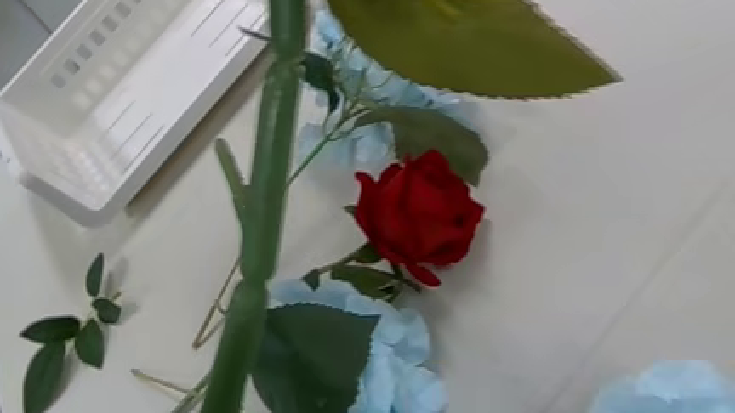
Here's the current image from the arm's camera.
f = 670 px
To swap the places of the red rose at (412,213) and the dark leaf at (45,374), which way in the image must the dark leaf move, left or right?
right
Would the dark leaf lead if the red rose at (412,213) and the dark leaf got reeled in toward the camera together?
no
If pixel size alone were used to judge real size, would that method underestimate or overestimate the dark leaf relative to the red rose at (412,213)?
underestimate
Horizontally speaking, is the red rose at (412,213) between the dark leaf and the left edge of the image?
no
